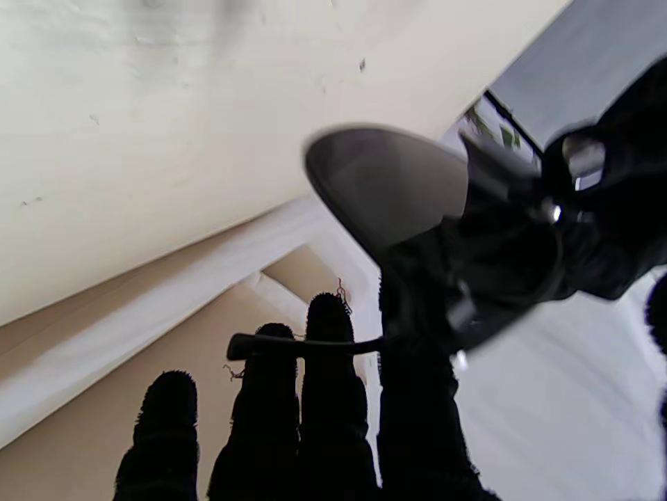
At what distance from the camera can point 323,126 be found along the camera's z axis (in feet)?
1.464

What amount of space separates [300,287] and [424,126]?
15.57 inches

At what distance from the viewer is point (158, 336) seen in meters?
0.437

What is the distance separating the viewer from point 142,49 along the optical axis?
0.220 m

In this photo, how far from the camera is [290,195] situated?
57.3cm

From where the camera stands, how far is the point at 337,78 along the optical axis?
37.5cm

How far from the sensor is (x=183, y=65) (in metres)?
0.247

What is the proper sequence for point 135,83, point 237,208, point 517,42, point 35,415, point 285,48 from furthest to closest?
1. point 517,42
2. point 237,208
3. point 35,415
4. point 285,48
5. point 135,83

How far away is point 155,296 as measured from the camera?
0.453m

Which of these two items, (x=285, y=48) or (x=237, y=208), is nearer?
(x=285, y=48)

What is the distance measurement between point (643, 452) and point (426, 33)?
2.305ft

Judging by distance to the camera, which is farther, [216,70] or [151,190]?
[151,190]

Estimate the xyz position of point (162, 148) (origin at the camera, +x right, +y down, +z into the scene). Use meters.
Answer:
(-0.133, -0.080, 0.303)

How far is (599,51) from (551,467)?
0.969 m

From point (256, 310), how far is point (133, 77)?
319mm

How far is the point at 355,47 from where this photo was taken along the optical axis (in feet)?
1.147

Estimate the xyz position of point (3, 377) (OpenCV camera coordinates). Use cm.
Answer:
(-30.5, 11.7, 36.0)

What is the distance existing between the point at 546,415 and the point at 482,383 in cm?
11.2

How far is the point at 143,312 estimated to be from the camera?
43.9 centimetres

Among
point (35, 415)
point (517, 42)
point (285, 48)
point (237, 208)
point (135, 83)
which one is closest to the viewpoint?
point (135, 83)

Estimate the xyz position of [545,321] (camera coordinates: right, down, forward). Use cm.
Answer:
(38.9, 13.0, 67.6)

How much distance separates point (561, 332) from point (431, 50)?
539 millimetres

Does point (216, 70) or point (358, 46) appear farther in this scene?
point (358, 46)
